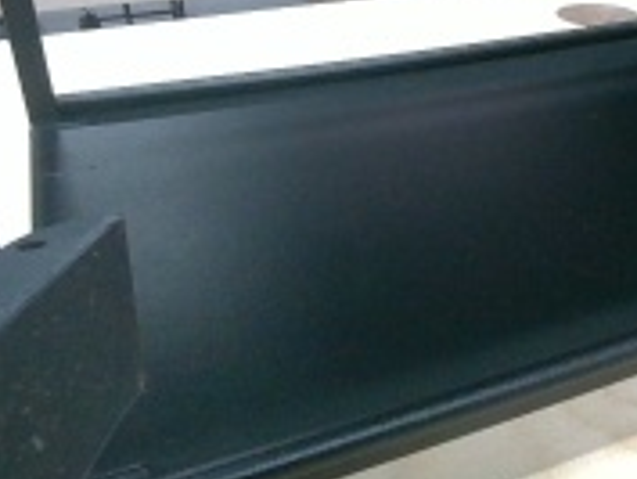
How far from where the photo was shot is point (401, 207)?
296mm

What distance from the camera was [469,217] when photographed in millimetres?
287

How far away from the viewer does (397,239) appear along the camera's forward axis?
278 mm

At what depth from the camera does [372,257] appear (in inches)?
10.57
